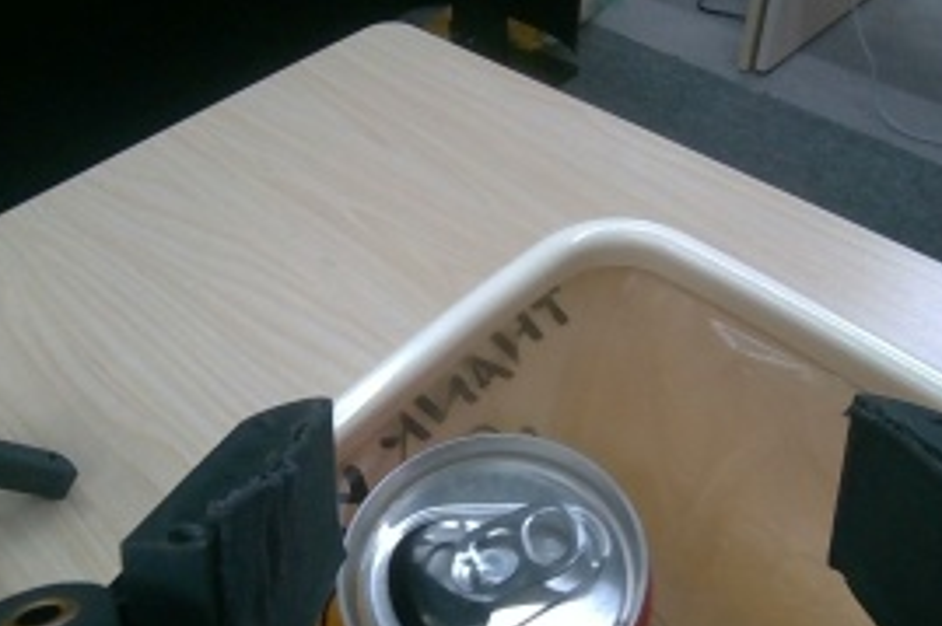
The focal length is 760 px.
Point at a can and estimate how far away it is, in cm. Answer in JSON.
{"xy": [495, 585], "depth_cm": 13.0}
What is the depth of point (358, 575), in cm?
13.1
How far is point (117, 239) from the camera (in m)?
0.43
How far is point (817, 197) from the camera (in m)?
1.39
